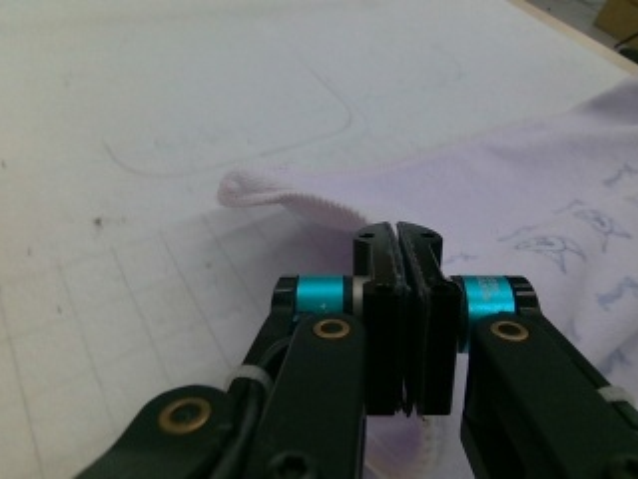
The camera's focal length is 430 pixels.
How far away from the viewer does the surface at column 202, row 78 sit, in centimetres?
27.7
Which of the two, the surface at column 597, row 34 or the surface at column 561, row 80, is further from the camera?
surface at column 597, row 34
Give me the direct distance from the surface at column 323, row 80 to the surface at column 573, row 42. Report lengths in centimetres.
34.1
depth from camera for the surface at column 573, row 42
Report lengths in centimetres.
46.0
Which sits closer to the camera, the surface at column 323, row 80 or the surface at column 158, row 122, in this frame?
surface at column 158, row 122
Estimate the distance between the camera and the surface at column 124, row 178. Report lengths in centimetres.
20.9
